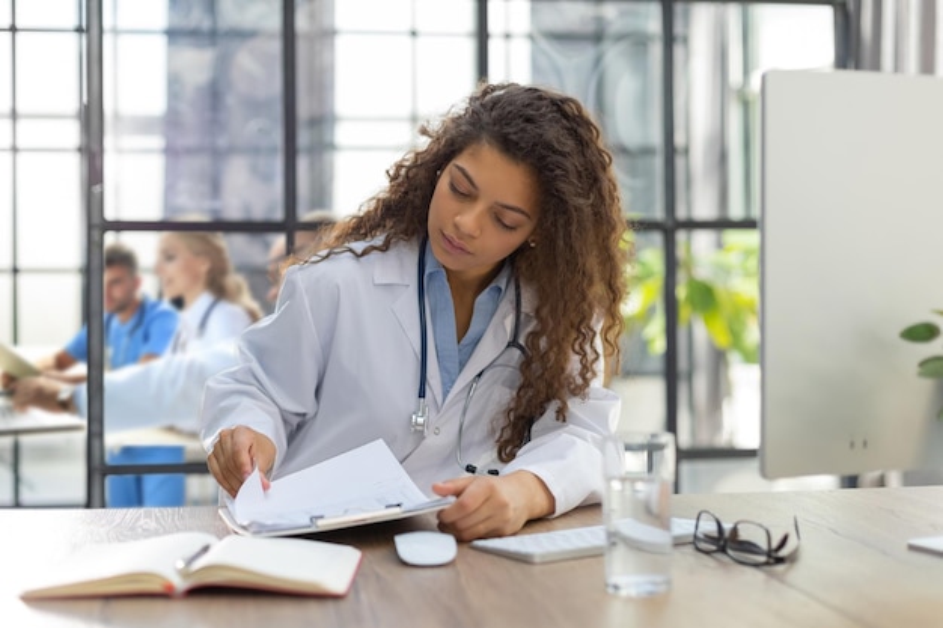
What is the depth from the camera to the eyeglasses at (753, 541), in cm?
154.0
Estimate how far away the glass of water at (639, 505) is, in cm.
133.5
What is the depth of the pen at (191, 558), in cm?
136.1
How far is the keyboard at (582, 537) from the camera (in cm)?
155.1
